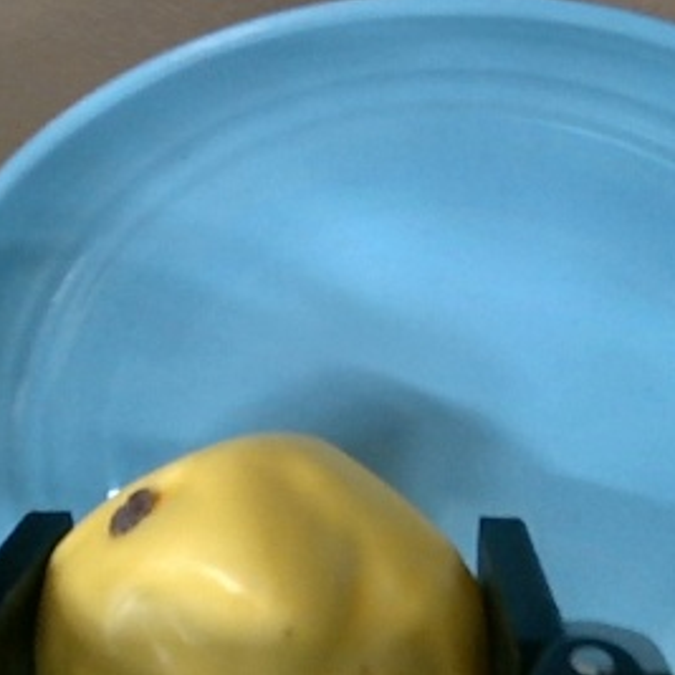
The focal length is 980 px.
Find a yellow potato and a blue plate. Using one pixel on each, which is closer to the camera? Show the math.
Yellow potato: at (264, 630), depth: about 12.6 cm
Blue plate: at (605, 281), depth: about 16.1 cm
Compare the depths: 12.6 < 16.1
Closer to the camera: yellow potato
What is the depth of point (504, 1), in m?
0.13
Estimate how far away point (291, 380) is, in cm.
17.5
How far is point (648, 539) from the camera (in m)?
0.17
